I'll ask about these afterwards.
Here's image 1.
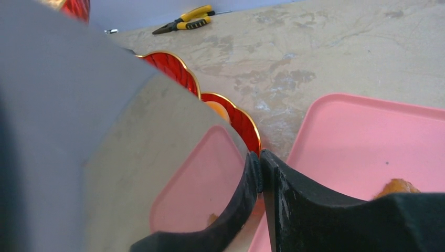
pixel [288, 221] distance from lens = 0.082 m
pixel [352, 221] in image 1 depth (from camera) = 0.047 m
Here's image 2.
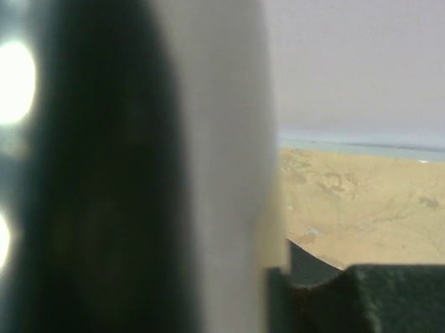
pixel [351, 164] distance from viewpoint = 0.560 m
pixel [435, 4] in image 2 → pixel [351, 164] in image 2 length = 0.235 m
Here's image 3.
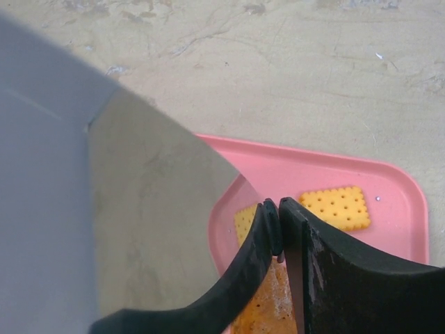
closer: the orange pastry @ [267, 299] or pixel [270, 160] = The orange pastry @ [267, 299]
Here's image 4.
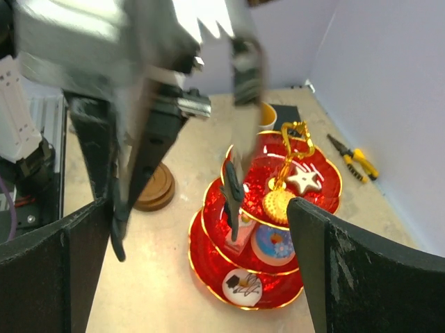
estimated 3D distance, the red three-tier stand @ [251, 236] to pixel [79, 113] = 0.357 m
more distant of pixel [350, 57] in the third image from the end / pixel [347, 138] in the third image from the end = Pixel [347, 138] in the third image from the end
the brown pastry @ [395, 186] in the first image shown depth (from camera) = 0.226 m
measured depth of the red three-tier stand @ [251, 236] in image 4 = 0.458 m
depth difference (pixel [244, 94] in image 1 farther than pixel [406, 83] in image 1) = 0.087 m
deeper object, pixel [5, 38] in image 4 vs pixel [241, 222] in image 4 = Pixel [241, 222] in image 4
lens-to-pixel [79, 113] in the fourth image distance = 0.146 m
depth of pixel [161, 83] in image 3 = 0.297 m
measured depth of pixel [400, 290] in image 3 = 0.046 m
